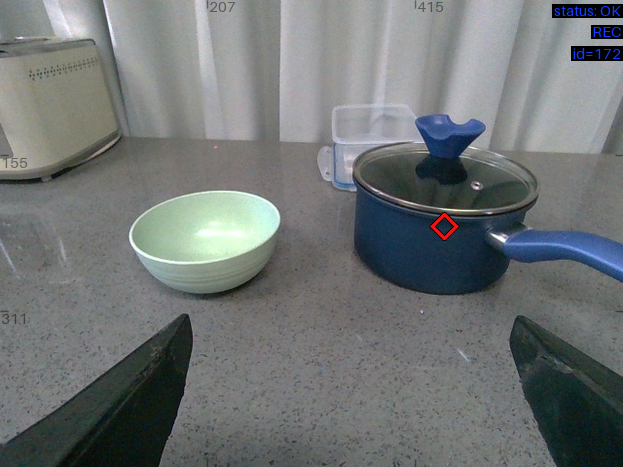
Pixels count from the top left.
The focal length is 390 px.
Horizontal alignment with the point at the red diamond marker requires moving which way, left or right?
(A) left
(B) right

B

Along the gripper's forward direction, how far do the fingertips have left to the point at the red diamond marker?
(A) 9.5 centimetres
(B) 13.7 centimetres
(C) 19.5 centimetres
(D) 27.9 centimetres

C

